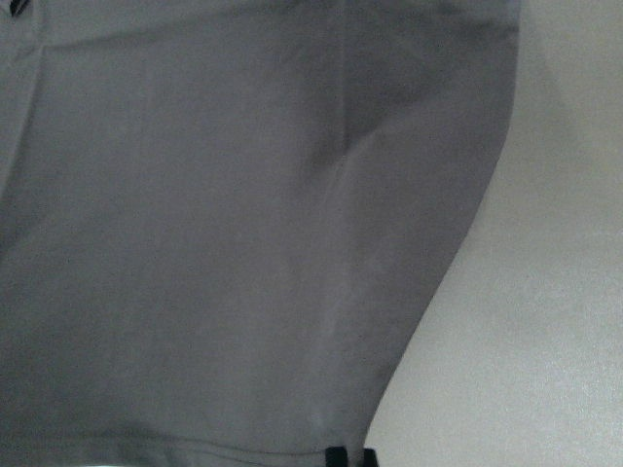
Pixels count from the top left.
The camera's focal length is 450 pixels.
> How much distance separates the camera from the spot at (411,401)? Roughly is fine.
~33 cm
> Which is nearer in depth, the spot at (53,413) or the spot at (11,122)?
The spot at (53,413)
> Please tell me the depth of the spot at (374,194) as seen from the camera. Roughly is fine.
~28 cm
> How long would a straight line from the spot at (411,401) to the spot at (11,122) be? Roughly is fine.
~40 cm
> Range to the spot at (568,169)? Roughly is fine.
~28 cm
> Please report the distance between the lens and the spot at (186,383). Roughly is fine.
~31 cm
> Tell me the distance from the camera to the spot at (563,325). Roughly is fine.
~29 cm
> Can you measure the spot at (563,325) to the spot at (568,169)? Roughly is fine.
~10 cm
